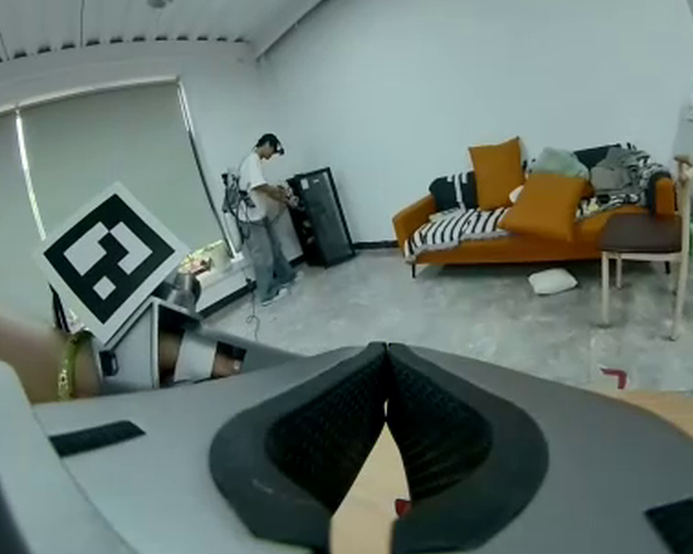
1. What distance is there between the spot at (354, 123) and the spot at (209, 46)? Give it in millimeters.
Around 2022 mm.
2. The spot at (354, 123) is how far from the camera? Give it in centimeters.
It's about 239.9 cm away.
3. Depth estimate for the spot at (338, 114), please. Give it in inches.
Roughly 97.1 in.
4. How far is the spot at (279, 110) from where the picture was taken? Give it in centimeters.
It's about 297.2 cm away.
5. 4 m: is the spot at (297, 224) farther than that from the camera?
No
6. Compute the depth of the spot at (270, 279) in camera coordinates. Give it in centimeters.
Depth: 265.2 cm.
